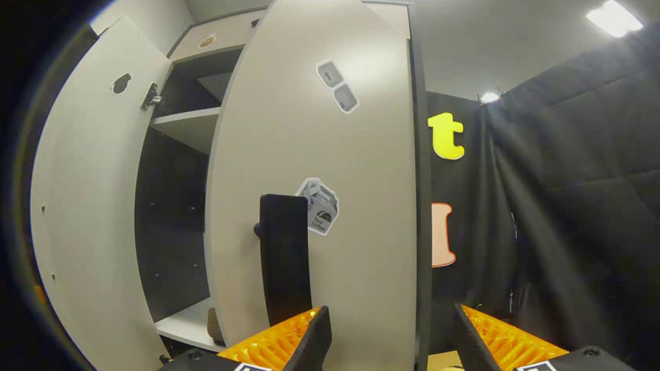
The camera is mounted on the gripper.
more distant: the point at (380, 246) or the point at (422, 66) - The point at (422, 66).
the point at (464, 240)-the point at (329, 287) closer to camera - The point at (329, 287).
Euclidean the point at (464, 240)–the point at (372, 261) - 85.8 cm.
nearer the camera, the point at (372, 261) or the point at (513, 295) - The point at (372, 261).
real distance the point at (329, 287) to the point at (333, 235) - 7.5 cm.
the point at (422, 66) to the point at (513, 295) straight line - 105.6 cm.
